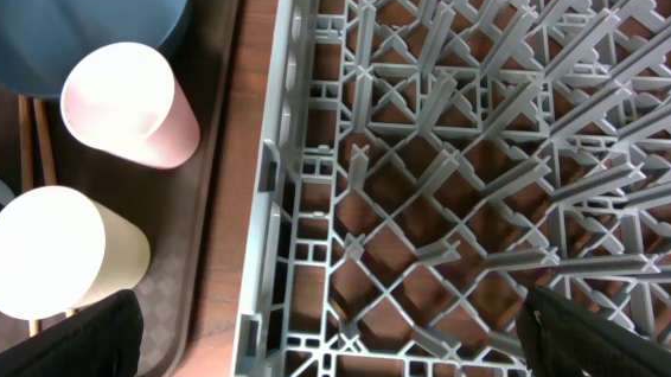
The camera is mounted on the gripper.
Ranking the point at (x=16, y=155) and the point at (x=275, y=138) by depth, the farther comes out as the point at (x=16, y=155).
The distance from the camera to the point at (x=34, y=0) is 0.348 metres.
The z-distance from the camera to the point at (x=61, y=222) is 0.225 metres.
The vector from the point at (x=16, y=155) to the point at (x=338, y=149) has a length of 0.280 metres.
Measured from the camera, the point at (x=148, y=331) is 0.288 metres away.
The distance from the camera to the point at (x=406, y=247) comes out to 0.304 metres.
